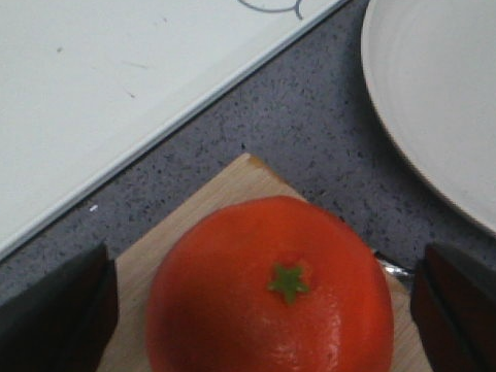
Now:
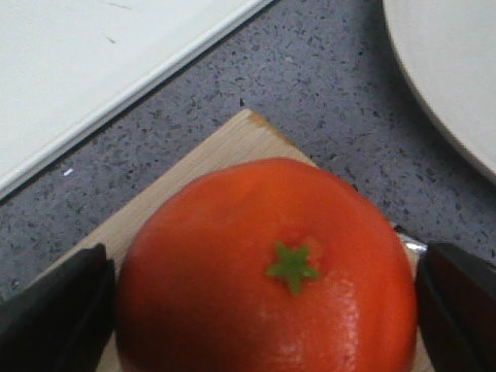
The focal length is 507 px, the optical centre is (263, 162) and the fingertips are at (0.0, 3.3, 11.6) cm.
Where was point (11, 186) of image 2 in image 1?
[46, 220]
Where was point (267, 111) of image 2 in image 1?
[265, 153]
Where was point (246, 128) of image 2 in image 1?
[247, 169]
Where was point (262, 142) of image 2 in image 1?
[260, 181]
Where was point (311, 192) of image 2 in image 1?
[304, 224]
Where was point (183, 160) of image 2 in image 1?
[192, 197]
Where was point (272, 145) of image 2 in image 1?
[269, 183]
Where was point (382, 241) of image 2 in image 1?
[362, 264]
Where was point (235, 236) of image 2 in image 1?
[243, 259]
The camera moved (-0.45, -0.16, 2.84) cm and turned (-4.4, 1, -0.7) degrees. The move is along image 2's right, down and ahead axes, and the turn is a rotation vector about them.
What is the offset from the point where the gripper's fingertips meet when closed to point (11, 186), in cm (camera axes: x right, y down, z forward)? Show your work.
In image 1: (46, 220)
Lens distortion: small
Corrected for the turn = (46, 220) rotated by (4.4, -1, 0.7) degrees = (36, 178)
Disparity in x = 36 - 11 = 25 px
Pixels from centre = 36 - 263 = -227 px
Depth = (focal length * move right - pixels from centre * move ahead) / disparity = (507 * (-0.45) - (-227) * 2.84) / 25 = (-228.15 - (-644.68)) / 25 = 416.53 / 25 = 16.7 cm
Right of the camera = (x - centre x) * depth / focal length = (11 - 263) * 16.7 / 507 = -8.3 cm
Down from the camera = (y - centre y) * depth / focal length = (186 - 162) * 16.7 / 507 = 0.8 cm
Offset = (right, down, depth) - fingertips = (-8.3, 0.8, 16.7) - (0.0, 3.3, 11.6) = (-8.3, -2.5, 5.1) cm
Between the fingers? no
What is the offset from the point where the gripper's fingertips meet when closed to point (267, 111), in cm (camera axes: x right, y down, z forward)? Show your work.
In image 1: (265, 153)
Lens distortion: small
Corrected for the turn = (265, 153) rotated by (4.4, -1, 0.7) degrees = (256, 114)
Disparity in x = 256 - 267 = -11 px
Pixels from centre = 256 - 263 = -7 px
Depth = (focal length * move right - pixels from centre * move ahead) / disparity = (507 * (-0.45) - (-7) * 2.84) / (-11) = (-228.15 - (-19.88)) / (-11) = -208.27 / (-11) = 18.9 cm
Right of the camera = (x - centre x) * depth / focal length = (267 - 263) * 18.9 / 507 = 0.1 cm
Down from the camera = (y - centre y) * depth / focal length = (111 - 162) * 18.9 / 507 = -1.9 cm
Offset = (right, down, depth) - fingertips = (0.1, -1.9, 18.9) - (0.0, 3.3, 11.6) = (0.1, -5.2, 7.3) cm
Between the fingers? no
